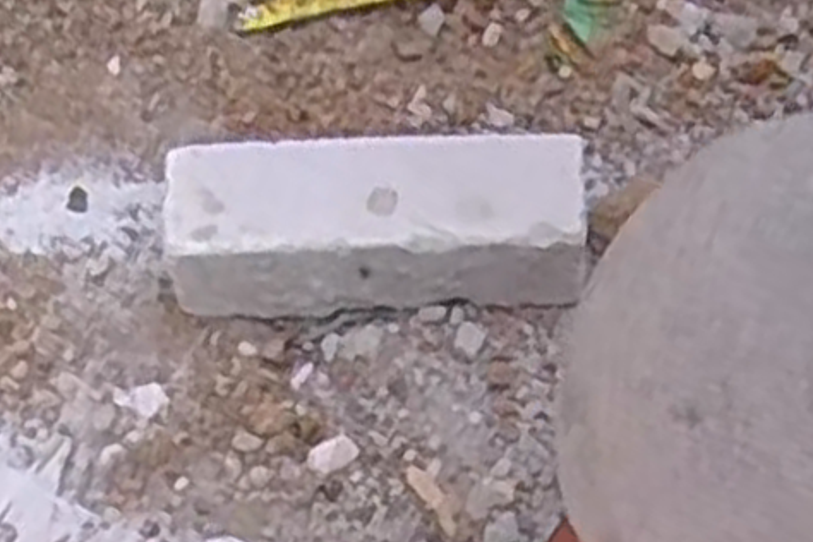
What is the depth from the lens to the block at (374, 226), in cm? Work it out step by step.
Edges: (162, 234), (586, 216)
Physical size across the view ≈ 23.5 cm
Size in pixels = √((586 - 162)² + (234 - 216)²) = 424 px
Focal length ≈ 1280 px
Depth = focal length · physical size / size in pixels = 1280 · 23.5 / 424 = 70.9 cm
